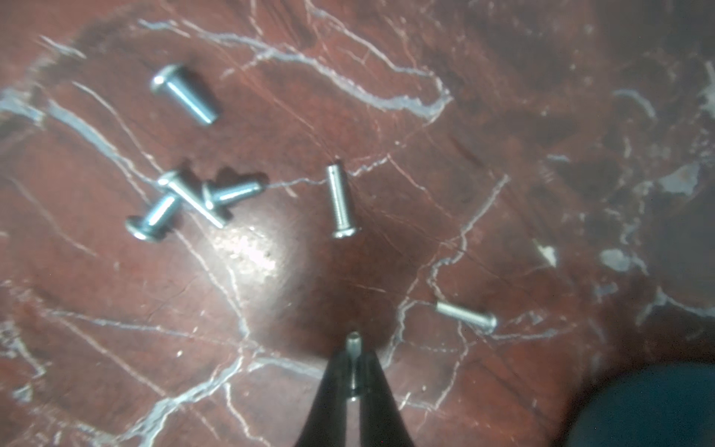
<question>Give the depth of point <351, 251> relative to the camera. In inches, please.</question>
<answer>That's 3.5 in.</answer>
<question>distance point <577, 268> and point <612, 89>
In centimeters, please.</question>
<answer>It comes to 5.8 cm.</answer>
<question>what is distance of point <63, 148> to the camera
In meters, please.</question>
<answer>0.079 m or so.</answer>
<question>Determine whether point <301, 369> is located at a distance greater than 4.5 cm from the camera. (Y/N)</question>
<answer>Y.</answer>
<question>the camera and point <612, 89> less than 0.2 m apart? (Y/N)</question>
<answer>Y.</answer>
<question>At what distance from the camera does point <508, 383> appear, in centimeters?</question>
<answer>Its depth is about 10.6 cm.</answer>
